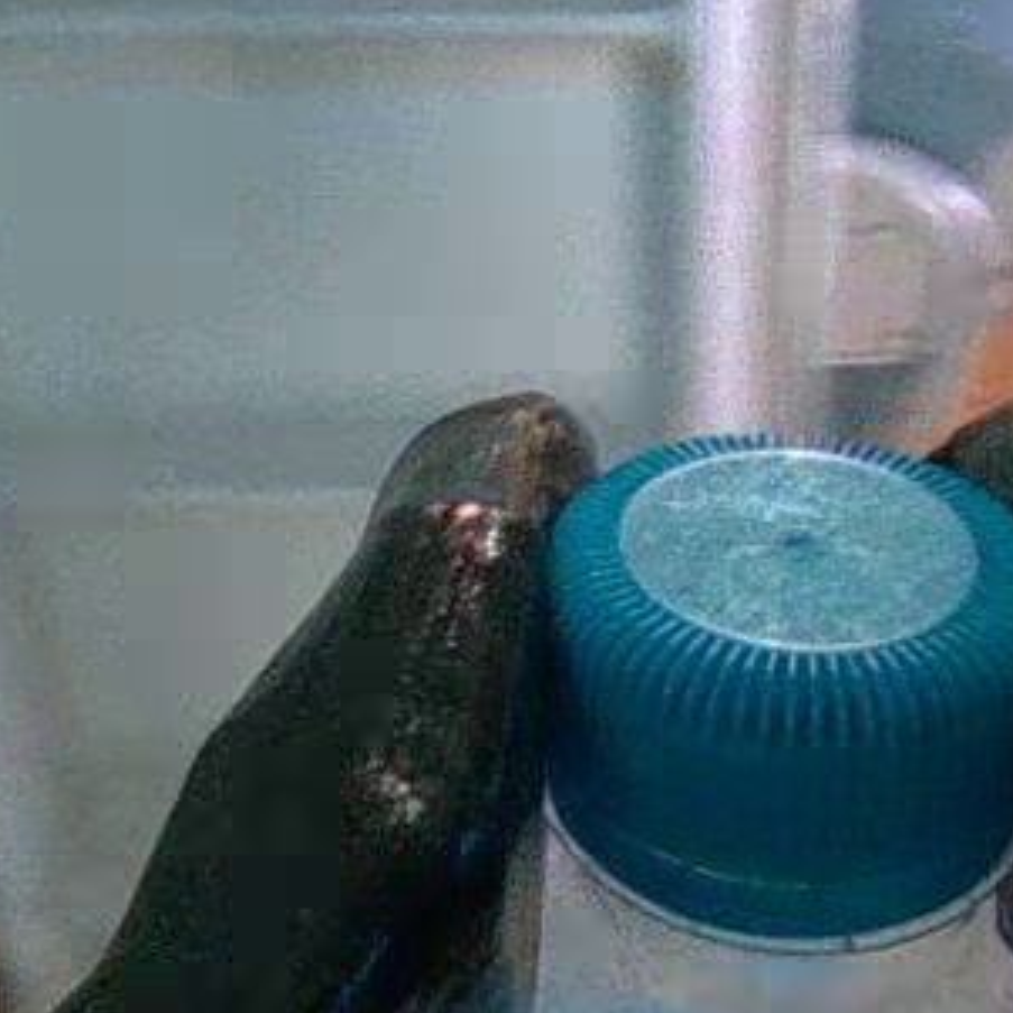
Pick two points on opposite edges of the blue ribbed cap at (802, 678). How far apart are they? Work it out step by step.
Actual size ≈ 2.9 cm
Endpoints: (802, 449), (802, 937)
Apparent size = 937 - 449 = 488 px
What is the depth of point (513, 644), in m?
0.070
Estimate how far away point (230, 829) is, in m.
0.059
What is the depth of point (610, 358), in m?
0.611
